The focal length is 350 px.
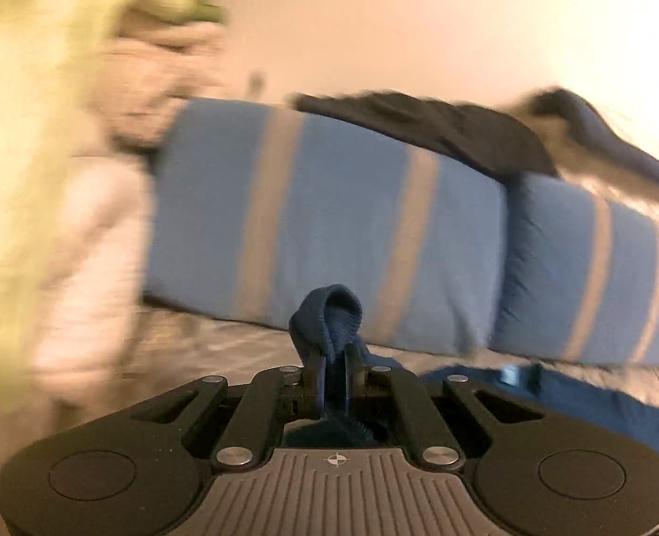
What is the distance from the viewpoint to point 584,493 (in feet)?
0.128

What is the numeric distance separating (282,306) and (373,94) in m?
0.403

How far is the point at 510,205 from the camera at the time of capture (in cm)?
51.0

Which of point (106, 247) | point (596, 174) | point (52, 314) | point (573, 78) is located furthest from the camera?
point (573, 78)

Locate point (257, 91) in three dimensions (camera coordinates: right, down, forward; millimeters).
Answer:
(-164, -399, 703)

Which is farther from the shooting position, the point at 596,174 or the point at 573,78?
the point at 573,78

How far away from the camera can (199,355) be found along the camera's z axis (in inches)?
16.79

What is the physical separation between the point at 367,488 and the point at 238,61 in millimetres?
831

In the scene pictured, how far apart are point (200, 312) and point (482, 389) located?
43.9 cm

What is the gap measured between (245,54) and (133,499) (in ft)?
2.718

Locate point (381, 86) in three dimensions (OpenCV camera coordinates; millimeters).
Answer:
(113, -401, 686)

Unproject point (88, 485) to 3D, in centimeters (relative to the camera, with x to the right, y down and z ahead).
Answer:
(-4.5, 3.9, 4.3)

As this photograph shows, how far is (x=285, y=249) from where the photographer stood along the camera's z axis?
446 millimetres

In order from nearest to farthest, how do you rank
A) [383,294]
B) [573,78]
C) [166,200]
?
[166,200] → [383,294] → [573,78]

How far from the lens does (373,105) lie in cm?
53.2

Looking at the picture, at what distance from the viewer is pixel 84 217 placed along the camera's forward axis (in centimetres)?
27.2

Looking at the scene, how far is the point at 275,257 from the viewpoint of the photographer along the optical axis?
447 millimetres

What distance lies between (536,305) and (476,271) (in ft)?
0.434

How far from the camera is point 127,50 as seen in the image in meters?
0.342

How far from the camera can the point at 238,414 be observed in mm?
74

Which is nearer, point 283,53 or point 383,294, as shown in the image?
point 383,294

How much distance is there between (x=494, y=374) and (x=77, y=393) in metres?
0.563

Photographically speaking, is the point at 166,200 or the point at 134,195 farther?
the point at 166,200
